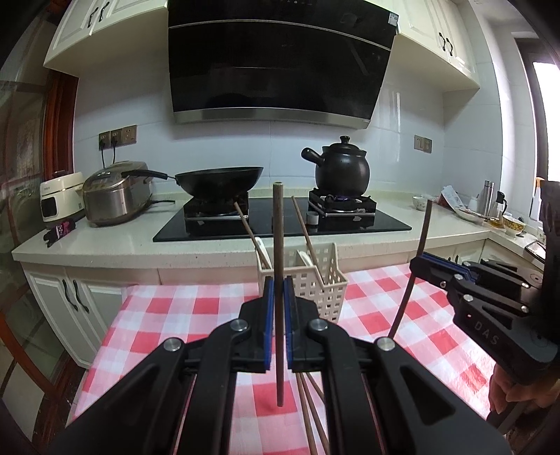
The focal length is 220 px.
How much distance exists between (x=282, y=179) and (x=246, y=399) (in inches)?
37.11

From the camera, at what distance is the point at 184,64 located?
0.58m

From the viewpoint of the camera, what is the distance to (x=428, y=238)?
56.4 centimetres

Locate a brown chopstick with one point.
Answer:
(278,245)

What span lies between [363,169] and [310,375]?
0.66 metres

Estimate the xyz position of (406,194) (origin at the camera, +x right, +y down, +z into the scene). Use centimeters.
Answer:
(78.9, -22.0, 115.7)

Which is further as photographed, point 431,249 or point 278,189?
point 431,249

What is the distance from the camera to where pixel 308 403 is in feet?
0.74

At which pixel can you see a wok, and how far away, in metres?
[221, 179], 0.597 metres

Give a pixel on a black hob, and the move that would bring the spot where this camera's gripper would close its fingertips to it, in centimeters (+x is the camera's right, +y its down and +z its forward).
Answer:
(264, 220), offset (-4.5, -6.5, 53.3)

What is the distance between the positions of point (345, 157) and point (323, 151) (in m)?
0.09

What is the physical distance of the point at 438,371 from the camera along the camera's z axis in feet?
0.76

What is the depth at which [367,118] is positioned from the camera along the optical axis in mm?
875

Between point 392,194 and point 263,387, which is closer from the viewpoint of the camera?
point 263,387

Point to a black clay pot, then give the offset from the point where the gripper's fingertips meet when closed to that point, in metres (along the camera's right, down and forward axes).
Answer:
(341, 168), offset (0.213, -0.245, 0.564)

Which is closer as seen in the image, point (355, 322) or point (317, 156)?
point (355, 322)

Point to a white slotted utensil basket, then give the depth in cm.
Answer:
[326, 287], 33.1 cm

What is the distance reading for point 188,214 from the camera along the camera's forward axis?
2.119ft

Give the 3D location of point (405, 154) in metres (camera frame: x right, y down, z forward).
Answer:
(0.766, -0.458, 1.093)

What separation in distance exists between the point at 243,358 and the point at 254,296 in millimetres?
422

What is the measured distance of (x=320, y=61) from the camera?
65.2 cm

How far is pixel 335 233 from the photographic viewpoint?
0.58 metres
